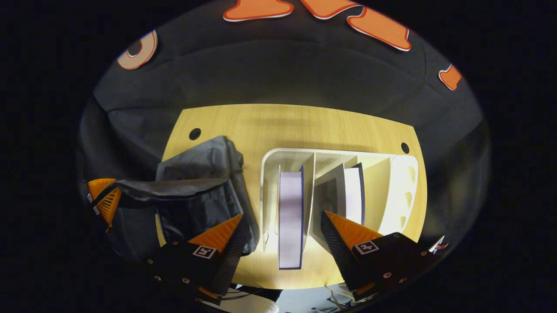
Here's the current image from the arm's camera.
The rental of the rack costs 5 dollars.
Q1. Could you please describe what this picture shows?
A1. A wide-angle view shows a gripper with orange and black fingers above a wooden tabletop that holds a dark bag and a white divided rack containing book-like items.

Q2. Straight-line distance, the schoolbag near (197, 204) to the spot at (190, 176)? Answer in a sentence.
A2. The distance of the schoolbag near (197, 204) from the spot at (190, 176) is about 9.7 cm.

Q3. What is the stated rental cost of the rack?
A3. 5 dollars

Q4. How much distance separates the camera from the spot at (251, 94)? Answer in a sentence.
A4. The z-distance from the camera to the spot at (251, 94) is 40.6 cm.

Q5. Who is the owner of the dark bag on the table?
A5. Cannot tell from the photo

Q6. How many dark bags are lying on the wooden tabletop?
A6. There is one dark bag on the tabletop.

